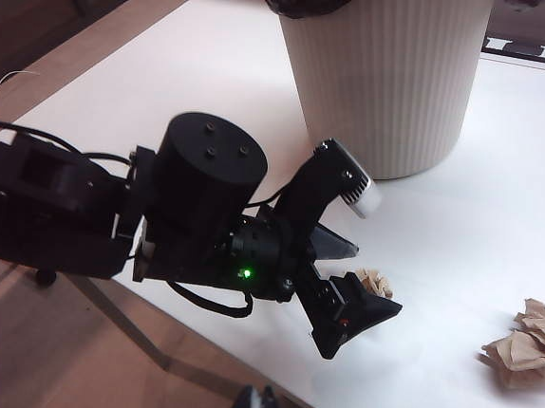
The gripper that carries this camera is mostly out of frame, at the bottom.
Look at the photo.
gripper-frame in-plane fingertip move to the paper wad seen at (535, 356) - 7.4 in right, then 6.9 in down.
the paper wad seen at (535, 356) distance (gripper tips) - 12.1 in.
